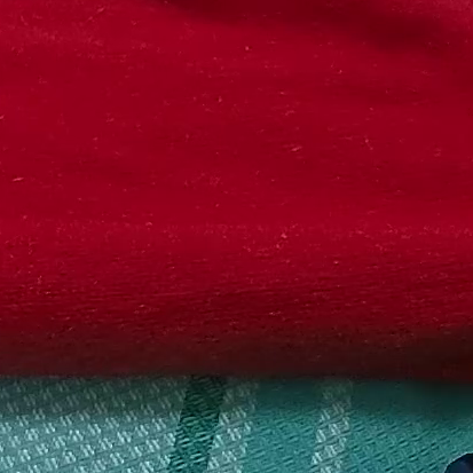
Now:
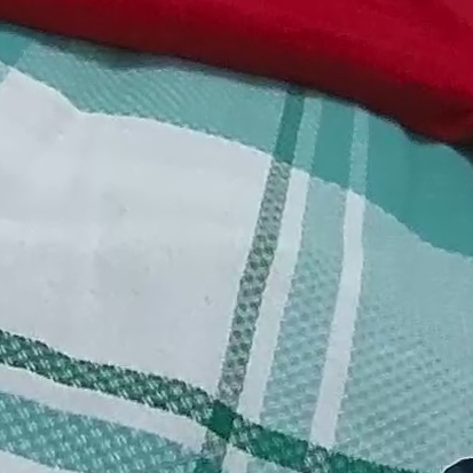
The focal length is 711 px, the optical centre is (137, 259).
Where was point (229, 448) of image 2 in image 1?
out of view
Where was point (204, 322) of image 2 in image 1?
out of view
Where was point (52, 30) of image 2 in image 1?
out of view
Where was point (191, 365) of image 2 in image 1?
out of view
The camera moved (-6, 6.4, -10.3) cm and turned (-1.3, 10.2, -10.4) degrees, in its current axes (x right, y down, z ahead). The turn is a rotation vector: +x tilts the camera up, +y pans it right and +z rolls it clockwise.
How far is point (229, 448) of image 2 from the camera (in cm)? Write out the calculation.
Match in image 1: out of view, so can't triangulate
Depth by eye ≈ 12.2 cm
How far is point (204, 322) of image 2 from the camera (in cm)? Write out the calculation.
Match in image 1: out of view, so can't triangulate
Depth by eye ≈ 13.9 cm
